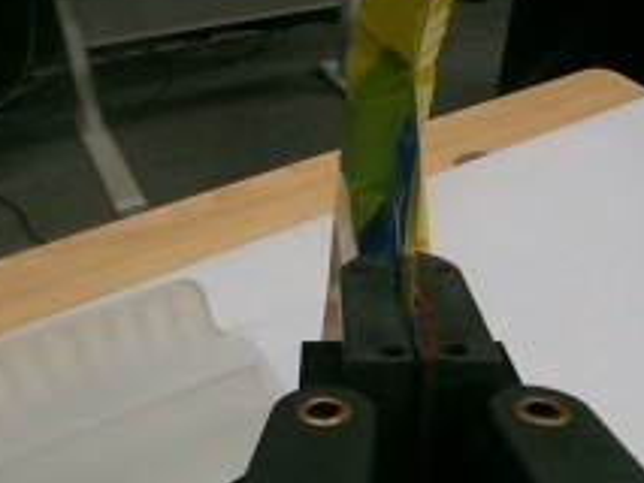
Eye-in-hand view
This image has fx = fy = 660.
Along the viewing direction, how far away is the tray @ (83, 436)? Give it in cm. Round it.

Approx. 27 cm.

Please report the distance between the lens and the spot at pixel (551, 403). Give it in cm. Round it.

Approx. 7 cm.

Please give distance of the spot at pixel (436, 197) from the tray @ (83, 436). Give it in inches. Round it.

Approx. 12 in.

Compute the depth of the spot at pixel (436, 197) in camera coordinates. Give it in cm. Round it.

Approx. 50 cm.

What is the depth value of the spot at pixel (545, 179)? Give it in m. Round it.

Approx. 0.52 m.

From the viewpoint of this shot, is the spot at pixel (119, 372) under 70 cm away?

Yes.

